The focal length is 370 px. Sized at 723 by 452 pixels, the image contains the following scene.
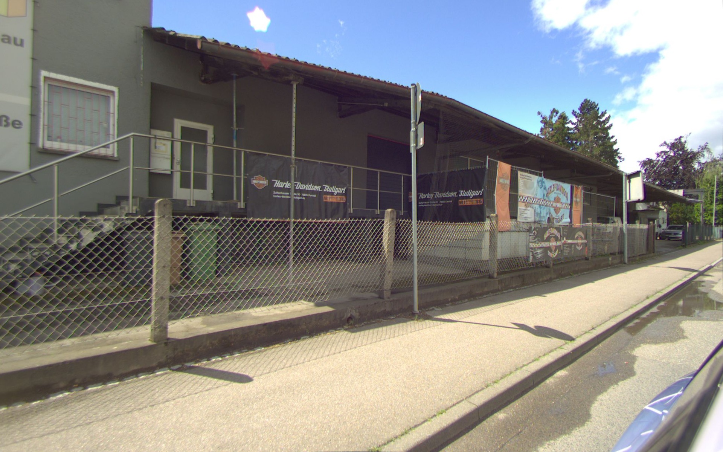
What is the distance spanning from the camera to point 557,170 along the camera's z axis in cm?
2302

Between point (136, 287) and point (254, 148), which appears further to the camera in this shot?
point (254, 148)

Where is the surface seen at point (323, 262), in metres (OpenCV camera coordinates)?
(-0.89, 1.04, 9.99)

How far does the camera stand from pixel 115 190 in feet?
25.0

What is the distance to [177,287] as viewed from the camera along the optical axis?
6352mm

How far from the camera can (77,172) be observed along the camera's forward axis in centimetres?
722

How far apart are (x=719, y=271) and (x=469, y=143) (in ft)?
31.7

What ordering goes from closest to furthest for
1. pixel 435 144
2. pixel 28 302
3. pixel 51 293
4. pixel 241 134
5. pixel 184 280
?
pixel 28 302 → pixel 51 293 → pixel 184 280 → pixel 241 134 → pixel 435 144

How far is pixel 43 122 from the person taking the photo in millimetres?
6913

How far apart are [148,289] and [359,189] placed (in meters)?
7.24

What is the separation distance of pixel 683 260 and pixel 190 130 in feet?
64.4

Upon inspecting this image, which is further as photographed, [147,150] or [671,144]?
[671,144]

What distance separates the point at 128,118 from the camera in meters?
7.80

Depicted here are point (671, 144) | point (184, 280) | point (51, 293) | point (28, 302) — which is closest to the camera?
point (28, 302)

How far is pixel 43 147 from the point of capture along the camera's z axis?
6897 mm

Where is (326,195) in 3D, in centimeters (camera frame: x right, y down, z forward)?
(-73, -61, 913)

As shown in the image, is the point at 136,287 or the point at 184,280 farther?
the point at 184,280

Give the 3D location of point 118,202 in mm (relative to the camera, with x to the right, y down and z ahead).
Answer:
(-4885, -370, 7673)

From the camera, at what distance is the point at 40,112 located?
6.86 m

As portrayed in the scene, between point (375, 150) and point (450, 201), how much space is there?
3.98 m

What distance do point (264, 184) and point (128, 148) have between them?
2866mm

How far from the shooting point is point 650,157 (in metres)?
67.0

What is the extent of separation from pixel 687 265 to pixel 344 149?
13.1 m
